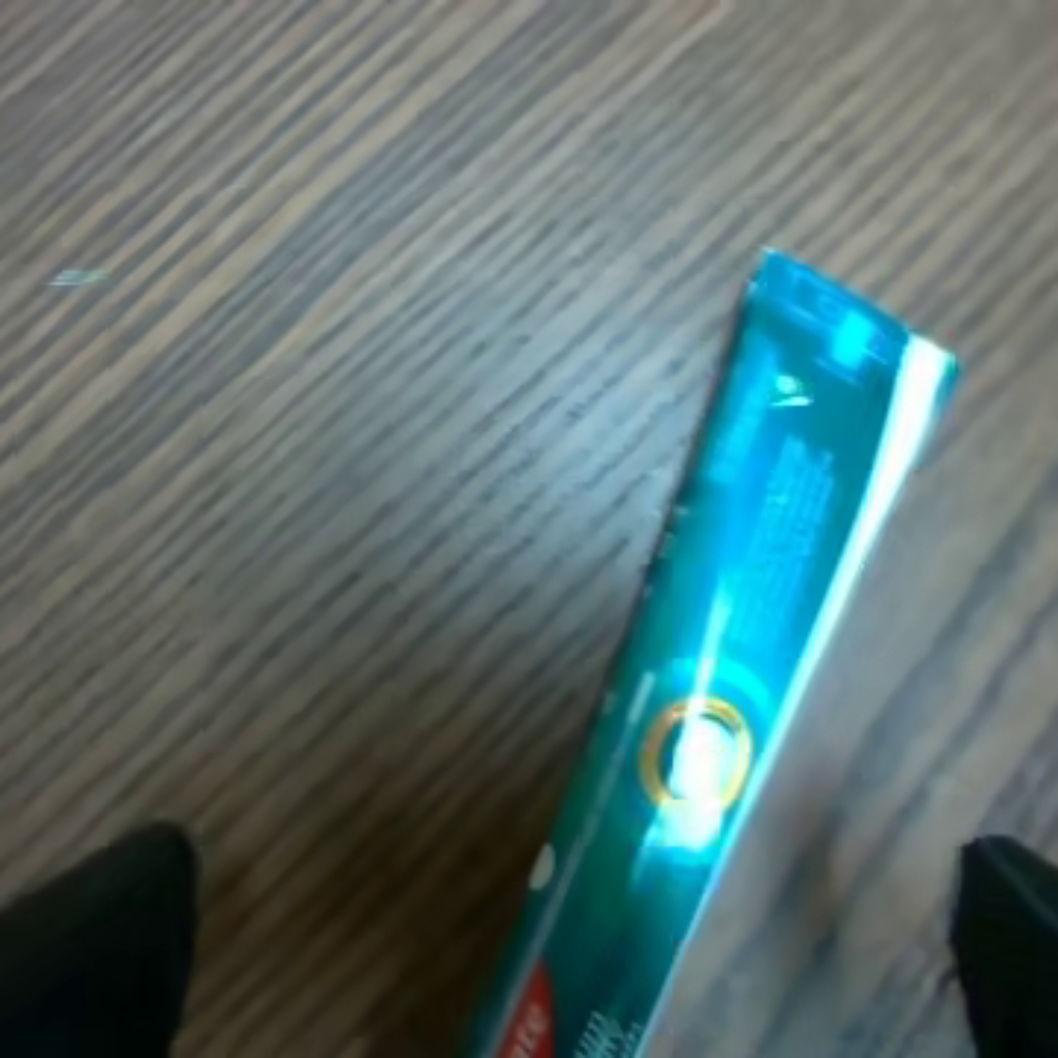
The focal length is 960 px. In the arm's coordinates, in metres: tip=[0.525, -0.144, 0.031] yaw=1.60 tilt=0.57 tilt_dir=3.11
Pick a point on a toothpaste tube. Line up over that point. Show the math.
Toothpaste tube: at (836, 380)
Going straight down, the gripper lands at: (567, 819)
Gap right in the picture ≈ 0.036 m
Gap up in the picture ≈ 0.059 m
Picture right, in the arm's axes = (cos(yaw), sin(yaw)) = (cos(1.60), sin(1.60)) = (-0.029, 1.000)
Picture up, in the arm's axes = (-sin(yaw), cos(yaw)) = (-1.000, -0.029)
Move = gap right · picture right + gap up · picture up = 0.036 · (-0.029, 1.000) + 0.059 · (-1.000, -0.029) = (-0.060, 0.034) m
Target = tip + move = (0.525, -0.144) + (-0.060, 0.034) = (0.465, -0.110) m
Length of the move = √((-0.060)² + 0.034²) = 0.069 m
Lined up before the move (within 0.02 m)? 0.069 ≥ 0.02, so no
